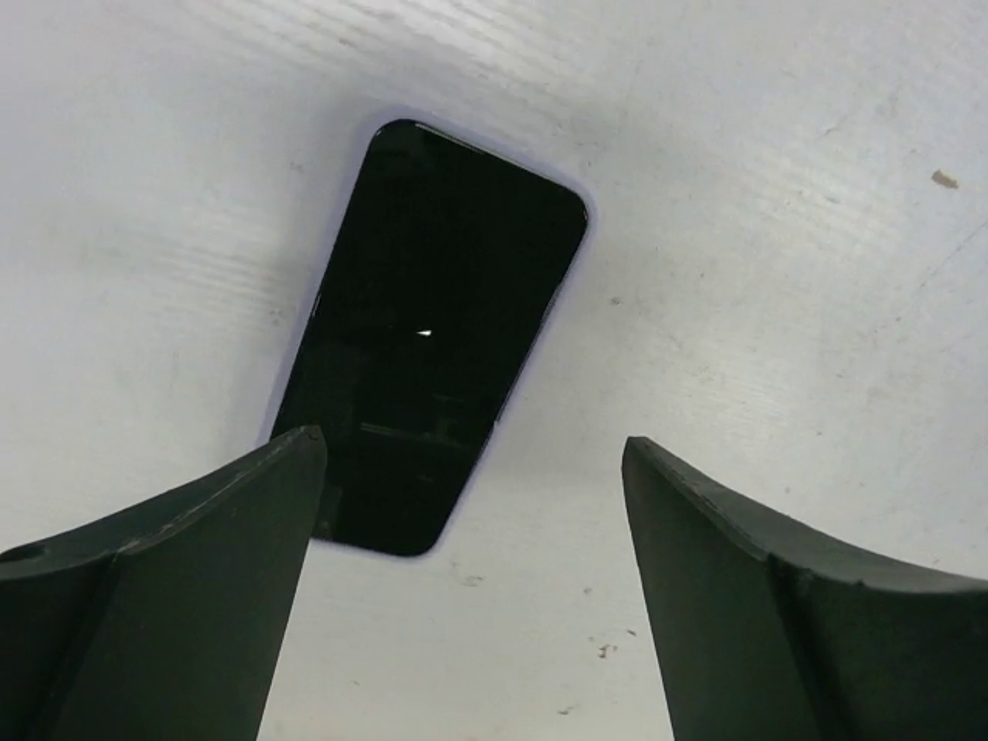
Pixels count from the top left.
[request] What does the black phone measure across?
[reply] Around 73 mm, I'd say.
[request] How far into the scene is the black phone, counting from the camera?
[reply] Roughly 191 mm from the viewpoint.
